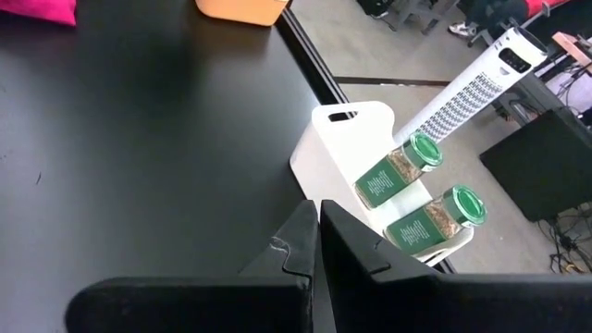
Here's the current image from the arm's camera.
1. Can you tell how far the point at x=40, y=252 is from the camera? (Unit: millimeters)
228
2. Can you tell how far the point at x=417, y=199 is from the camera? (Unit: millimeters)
378
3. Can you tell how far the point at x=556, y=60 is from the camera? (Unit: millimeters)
2426
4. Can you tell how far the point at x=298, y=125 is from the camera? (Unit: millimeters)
429
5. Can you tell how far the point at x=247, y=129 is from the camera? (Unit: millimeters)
384
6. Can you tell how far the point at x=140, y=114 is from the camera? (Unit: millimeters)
331
